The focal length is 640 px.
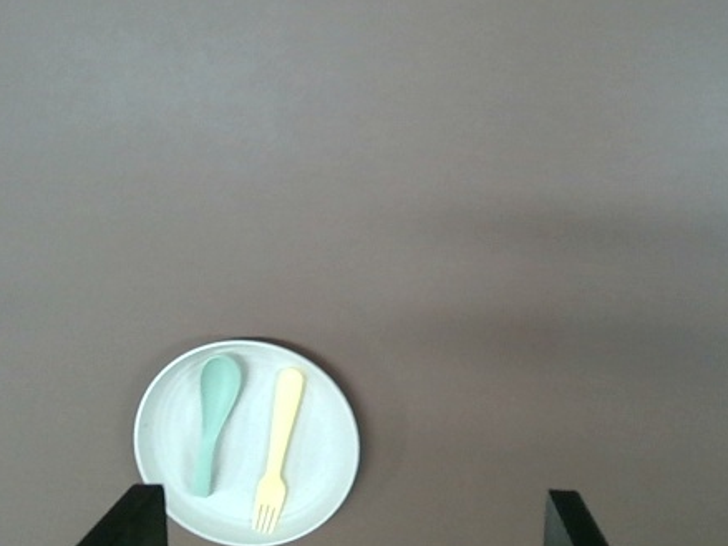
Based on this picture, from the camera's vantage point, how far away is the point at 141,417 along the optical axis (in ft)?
1.90

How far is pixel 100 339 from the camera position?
587 mm

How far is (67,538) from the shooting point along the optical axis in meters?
0.62

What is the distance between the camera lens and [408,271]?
0.56m

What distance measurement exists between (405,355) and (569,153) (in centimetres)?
22.5

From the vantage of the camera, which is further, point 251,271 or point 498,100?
point 251,271

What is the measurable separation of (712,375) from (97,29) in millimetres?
609

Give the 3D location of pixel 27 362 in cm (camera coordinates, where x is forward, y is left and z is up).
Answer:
(59.4, 30.4, -8.1)

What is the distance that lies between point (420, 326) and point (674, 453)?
0.877ft

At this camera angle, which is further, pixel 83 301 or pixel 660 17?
pixel 83 301

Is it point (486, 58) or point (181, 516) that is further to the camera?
point (181, 516)

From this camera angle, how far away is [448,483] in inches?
23.43

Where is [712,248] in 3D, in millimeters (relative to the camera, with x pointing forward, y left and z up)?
(543, -304, 22)

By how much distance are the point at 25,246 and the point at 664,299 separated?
1.845 feet

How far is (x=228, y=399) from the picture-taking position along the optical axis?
0.58 meters

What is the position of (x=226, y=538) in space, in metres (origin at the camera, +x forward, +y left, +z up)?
(0.595, 0.127, -0.245)

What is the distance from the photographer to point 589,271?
55.2 centimetres

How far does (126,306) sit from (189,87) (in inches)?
7.82

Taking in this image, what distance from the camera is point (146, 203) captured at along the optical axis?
1.843 feet

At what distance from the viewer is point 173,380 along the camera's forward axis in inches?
23.01

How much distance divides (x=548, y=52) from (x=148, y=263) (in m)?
0.38
